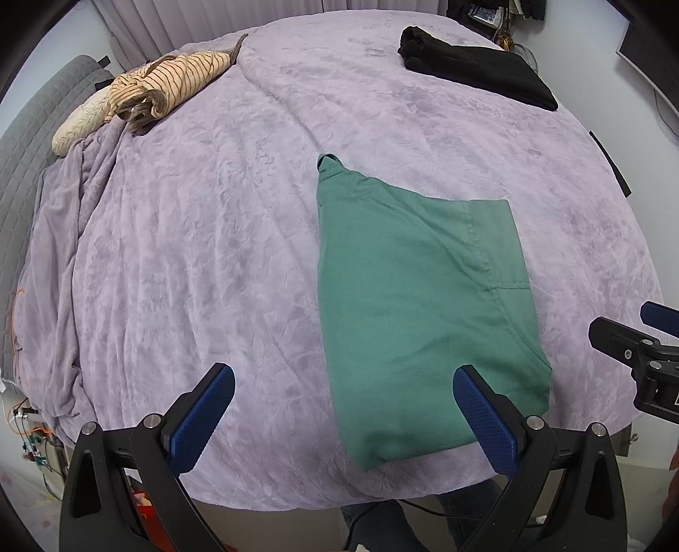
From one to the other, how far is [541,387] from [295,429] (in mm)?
282

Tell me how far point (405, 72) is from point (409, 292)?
0.563 meters

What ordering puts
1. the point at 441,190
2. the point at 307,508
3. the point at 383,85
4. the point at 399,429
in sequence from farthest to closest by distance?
the point at 383,85
the point at 441,190
the point at 307,508
the point at 399,429

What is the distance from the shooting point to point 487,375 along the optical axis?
232 millimetres

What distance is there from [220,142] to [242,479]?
0.573m

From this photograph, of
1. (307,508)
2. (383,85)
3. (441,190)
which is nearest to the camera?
(307,508)

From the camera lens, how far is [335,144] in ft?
1.296

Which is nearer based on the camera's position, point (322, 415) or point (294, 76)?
point (322, 415)

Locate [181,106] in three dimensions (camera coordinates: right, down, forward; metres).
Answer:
(-0.482, -0.550, 0.535)

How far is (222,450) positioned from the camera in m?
0.254

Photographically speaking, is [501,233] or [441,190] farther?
[441,190]

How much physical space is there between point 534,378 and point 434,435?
12.8cm

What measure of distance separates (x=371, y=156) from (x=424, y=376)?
33.4 cm

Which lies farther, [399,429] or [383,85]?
[383,85]

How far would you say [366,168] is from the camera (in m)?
0.374

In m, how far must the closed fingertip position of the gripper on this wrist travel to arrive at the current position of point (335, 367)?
0.124

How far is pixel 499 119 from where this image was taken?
1.274 feet

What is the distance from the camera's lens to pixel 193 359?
11.63 inches

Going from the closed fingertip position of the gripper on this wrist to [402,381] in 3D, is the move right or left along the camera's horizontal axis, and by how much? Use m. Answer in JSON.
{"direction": "right", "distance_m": 0.058}

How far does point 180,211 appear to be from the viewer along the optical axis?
1.272 ft

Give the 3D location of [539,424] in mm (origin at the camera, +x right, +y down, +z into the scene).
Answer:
(64, 44, 58)

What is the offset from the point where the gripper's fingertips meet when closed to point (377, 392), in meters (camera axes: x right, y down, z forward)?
(0.034, 0.063, 0.100)

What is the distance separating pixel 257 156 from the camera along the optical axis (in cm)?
40.2

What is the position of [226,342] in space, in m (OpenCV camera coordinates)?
(-0.143, 0.067, 0.301)

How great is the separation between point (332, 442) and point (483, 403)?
0.737 ft

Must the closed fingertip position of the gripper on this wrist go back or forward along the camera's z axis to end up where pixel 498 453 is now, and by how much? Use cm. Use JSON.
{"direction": "back", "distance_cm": 7.0}

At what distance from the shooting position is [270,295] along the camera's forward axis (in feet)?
1.048
